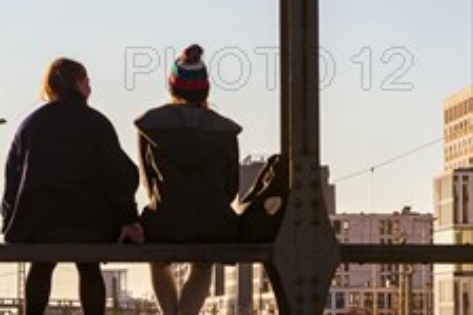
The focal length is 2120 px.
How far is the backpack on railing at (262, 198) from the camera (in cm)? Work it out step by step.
Opposite edges: (274, 154), (253, 243)
Real size ≈ 35.4 cm
Apparent size = √((274 − 253)² + (243 − 154)²) = 91 px
Depth = focal length × real size ÷ apparent size = 2120 × 35.4 ÷ 91 = 824.7 cm
